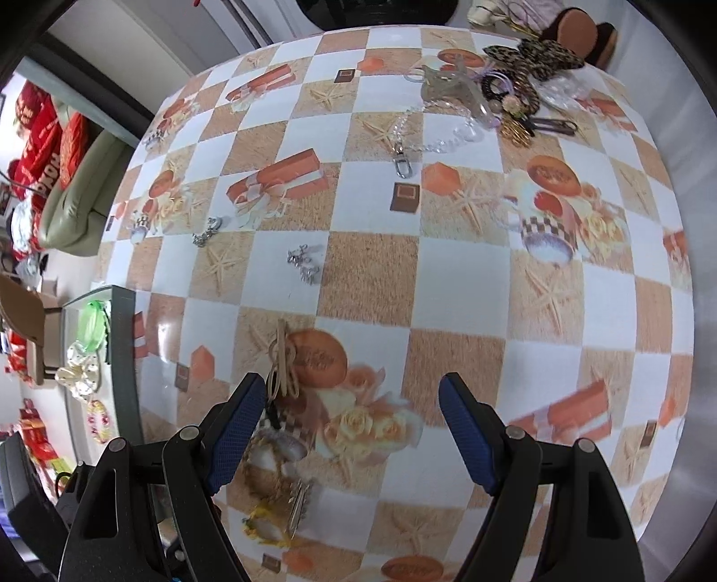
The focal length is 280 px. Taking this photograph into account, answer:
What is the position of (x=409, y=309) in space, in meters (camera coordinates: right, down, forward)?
(0.038, 0.003, 0.180)

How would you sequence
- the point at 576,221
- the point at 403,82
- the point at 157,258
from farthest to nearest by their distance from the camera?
the point at 157,258
the point at 403,82
the point at 576,221

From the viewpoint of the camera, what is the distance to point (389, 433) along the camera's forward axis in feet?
0.563

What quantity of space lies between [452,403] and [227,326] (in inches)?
7.14

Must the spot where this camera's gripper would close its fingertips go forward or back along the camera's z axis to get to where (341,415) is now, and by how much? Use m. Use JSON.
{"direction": "forward", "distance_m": 0.051}

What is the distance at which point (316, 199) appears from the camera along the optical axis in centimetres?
20.8

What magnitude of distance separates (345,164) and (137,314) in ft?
0.894

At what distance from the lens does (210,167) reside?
0.246 meters

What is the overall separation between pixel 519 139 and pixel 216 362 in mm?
323

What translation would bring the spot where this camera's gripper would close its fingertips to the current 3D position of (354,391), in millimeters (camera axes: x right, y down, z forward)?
(1, 22, 52)

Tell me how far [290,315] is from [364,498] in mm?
148

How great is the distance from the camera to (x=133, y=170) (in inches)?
11.72

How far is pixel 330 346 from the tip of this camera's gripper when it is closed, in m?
0.062

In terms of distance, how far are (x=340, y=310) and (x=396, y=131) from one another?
160 mm

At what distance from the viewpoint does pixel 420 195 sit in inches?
7.43

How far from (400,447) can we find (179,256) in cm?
26.2

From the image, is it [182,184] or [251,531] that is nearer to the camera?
[251,531]

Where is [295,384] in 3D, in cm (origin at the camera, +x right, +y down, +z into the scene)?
(-3.8, 5.5, 18.4)

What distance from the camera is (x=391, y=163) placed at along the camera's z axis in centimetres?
19.7

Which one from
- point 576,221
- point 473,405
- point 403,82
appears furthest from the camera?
point 403,82

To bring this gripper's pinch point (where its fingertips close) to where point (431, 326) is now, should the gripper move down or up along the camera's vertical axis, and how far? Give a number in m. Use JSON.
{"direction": "up", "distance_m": 0.023}

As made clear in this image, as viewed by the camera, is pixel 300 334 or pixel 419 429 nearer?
pixel 419 429

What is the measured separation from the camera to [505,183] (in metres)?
0.175

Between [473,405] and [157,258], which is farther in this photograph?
[157,258]

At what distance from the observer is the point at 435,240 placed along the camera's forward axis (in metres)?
0.182

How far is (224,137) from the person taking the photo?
0.249 meters

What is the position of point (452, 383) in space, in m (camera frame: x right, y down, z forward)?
(0.040, 0.031, 0.102)
